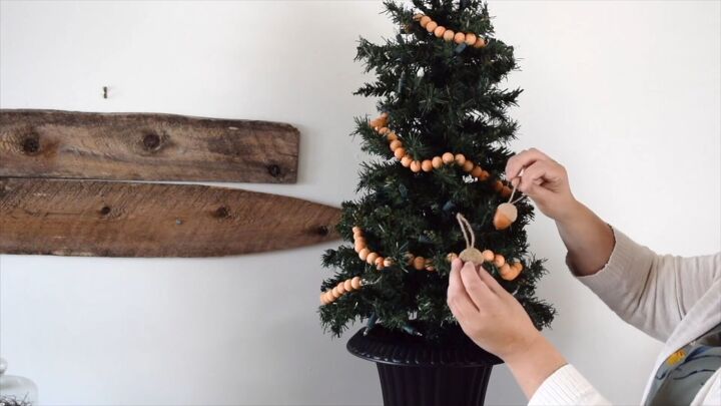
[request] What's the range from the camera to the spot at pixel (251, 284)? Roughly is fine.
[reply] ~6 ft
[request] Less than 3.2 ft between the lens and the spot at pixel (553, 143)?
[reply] no
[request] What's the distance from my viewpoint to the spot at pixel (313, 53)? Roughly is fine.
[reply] ~6 ft
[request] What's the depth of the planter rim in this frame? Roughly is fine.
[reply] ~5 ft
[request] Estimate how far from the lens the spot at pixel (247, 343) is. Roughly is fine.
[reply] ~6 ft
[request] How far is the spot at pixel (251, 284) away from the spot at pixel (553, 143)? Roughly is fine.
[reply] ~2 ft
